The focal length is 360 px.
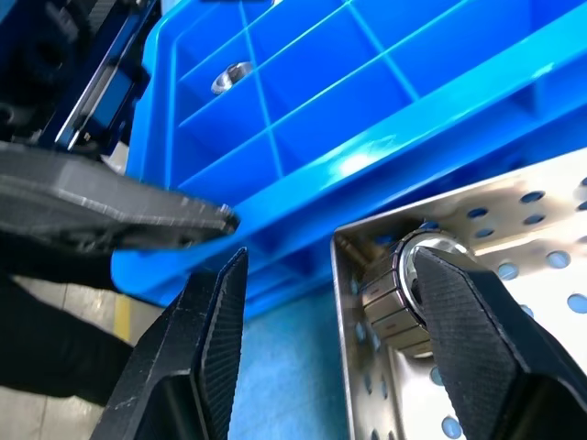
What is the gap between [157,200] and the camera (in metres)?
0.08

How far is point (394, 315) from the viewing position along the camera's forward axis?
0.12 meters

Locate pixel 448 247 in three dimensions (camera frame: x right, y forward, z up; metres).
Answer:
(0.054, 0.120, -0.009)

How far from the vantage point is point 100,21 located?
10.6 cm

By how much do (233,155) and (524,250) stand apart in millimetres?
127

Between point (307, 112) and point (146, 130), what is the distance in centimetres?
9.2

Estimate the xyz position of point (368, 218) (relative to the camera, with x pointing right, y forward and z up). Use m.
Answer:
(0.026, 0.118, 0.001)

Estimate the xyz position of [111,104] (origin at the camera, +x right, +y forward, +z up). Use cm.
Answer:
(-5.5, 10.9, 3.6)

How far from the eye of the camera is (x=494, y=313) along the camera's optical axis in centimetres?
6.7

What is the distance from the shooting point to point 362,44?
0.19m

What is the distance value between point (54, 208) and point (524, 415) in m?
0.10

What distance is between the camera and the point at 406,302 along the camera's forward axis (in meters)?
0.11

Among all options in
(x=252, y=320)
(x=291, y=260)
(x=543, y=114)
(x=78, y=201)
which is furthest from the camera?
(x=252, y=320)

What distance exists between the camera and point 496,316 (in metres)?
0.07

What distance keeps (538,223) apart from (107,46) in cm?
15.7

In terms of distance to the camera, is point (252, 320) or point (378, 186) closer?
point (378, 186)

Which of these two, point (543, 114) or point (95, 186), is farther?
point (543, 114)

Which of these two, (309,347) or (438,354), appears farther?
(309,347)

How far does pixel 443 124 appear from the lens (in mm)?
102

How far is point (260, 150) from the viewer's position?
16.8 centimetres

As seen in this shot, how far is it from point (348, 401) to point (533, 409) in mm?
48

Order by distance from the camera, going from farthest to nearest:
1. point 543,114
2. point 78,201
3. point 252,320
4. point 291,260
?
1. point 252,320
2. point 291,260
3. point 543,114
4. point 78,201

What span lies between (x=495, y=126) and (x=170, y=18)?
0.799 feet
